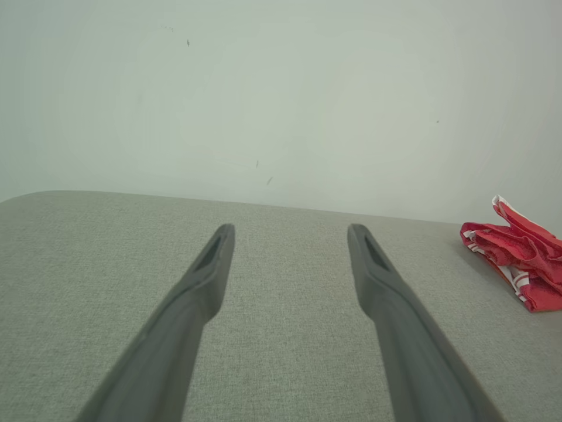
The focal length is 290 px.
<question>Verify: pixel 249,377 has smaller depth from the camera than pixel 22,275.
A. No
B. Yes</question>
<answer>B. Yes</answer>
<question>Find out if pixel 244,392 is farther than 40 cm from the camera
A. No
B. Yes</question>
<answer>A. No</answer>
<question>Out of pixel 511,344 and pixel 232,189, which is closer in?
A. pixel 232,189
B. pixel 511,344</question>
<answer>B. pixel 511,344</answer>
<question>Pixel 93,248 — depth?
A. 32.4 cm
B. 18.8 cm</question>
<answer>A. 32.4 cm</answer>
